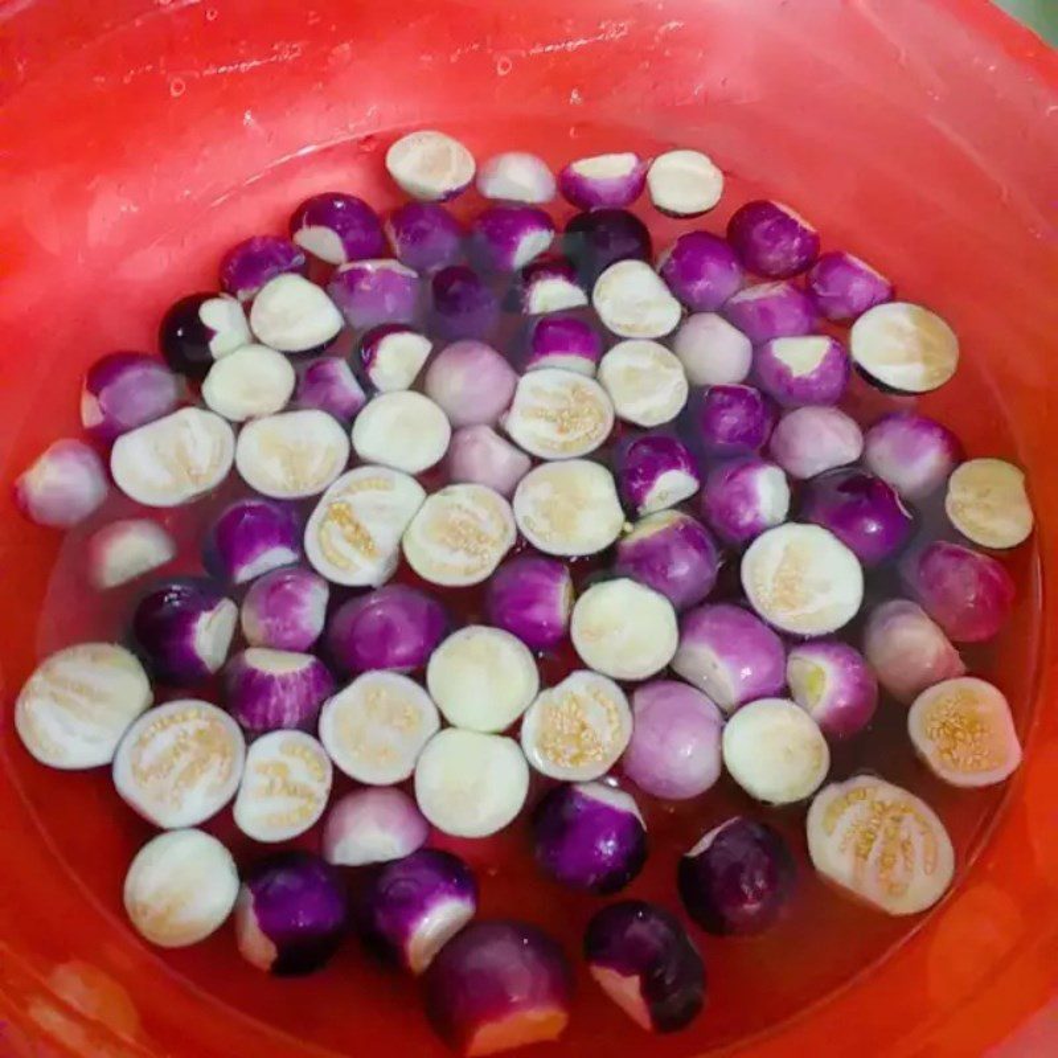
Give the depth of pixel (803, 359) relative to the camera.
The depth is 0.618 m.
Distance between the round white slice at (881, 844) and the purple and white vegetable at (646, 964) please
They're about 0.089 m apart.
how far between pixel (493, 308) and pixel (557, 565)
approx 0.111 m
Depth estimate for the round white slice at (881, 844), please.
About 0.549 m.
